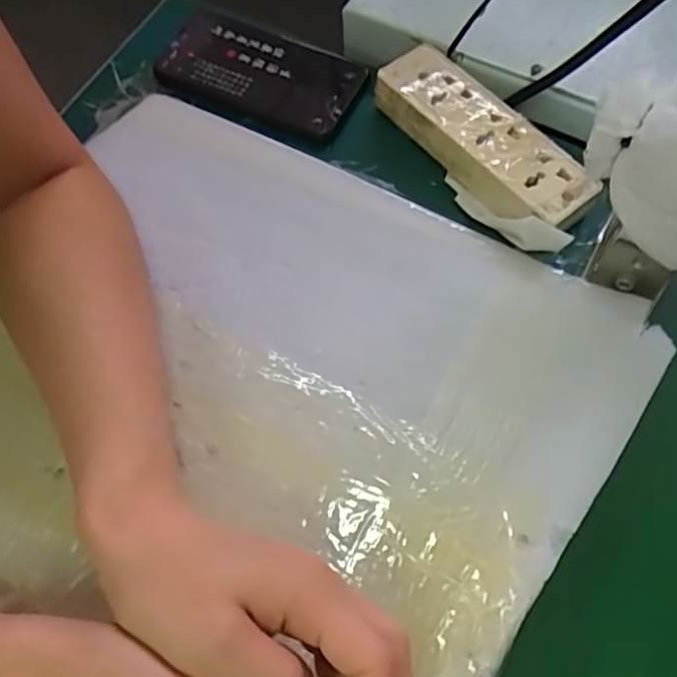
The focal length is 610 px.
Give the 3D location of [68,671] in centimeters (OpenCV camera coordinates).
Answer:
(-10.1, 12.5, 23.0)

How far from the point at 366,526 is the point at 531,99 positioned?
0.317 metres

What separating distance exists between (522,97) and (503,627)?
0.336 metres

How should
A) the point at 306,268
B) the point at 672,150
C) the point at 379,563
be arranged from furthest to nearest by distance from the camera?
1. the point at 306,268
2. the point at 379,563
3. the point at 672,150

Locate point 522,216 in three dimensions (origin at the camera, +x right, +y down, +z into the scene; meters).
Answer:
(0.118, -0.079, 0.390)

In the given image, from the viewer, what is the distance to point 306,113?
0.452 meters

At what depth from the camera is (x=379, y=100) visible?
17.57 inches

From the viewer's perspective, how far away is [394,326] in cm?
37.7

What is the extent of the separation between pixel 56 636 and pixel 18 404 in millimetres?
175

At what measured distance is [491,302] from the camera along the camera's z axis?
14.85 inches

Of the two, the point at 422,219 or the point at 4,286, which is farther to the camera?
the point at 422,219

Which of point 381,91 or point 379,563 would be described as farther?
point 381,91

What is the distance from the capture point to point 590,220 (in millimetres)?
412

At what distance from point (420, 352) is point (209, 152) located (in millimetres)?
213

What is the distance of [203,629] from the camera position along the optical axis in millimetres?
222

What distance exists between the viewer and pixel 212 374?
37.4cm

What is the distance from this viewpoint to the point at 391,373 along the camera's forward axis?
366 millimetres

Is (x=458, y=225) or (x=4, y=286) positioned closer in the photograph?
(x=4, y=286)

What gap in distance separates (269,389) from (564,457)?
0.571 feet

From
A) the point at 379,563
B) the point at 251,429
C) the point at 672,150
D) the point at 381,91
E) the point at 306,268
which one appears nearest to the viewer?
the point at 672,150

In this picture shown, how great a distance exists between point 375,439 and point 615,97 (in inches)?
8.72

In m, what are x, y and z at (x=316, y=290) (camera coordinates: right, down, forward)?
(-0.014, -0.031, 0.393)

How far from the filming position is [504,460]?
342 millimetres
